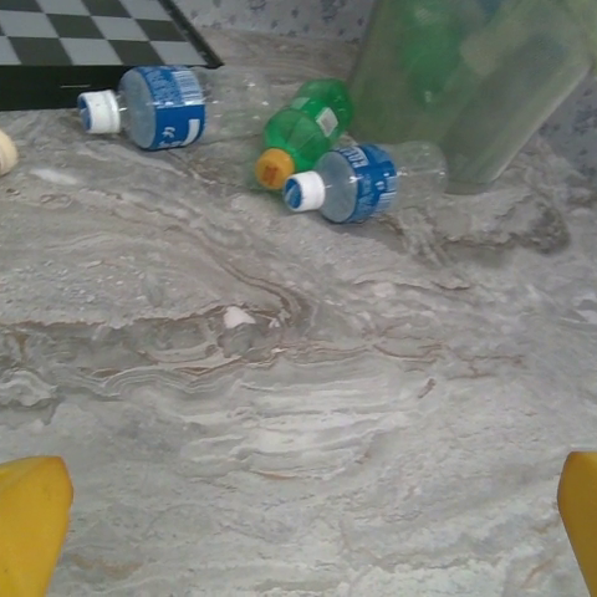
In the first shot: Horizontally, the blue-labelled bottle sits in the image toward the left.
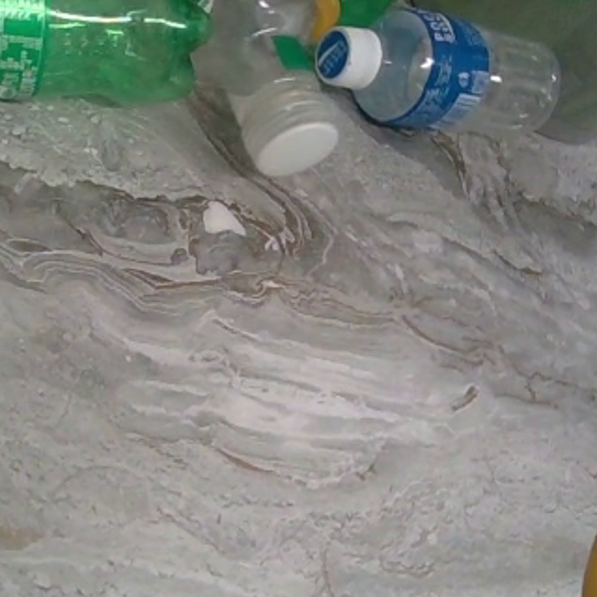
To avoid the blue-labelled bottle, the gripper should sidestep left.
